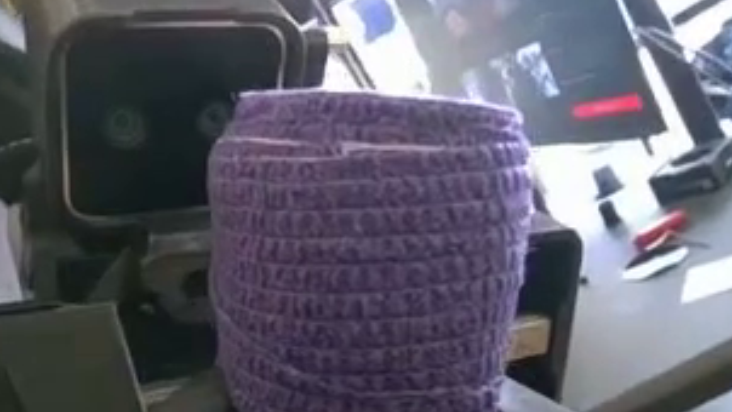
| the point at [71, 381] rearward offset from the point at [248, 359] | 3.6 cm |
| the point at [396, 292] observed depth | 8.2 cm |
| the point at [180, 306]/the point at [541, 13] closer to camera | the point at [180, 306] |
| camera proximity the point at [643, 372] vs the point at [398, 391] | the point at [398, 391] |
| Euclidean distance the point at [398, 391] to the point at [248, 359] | 1.7 cm |
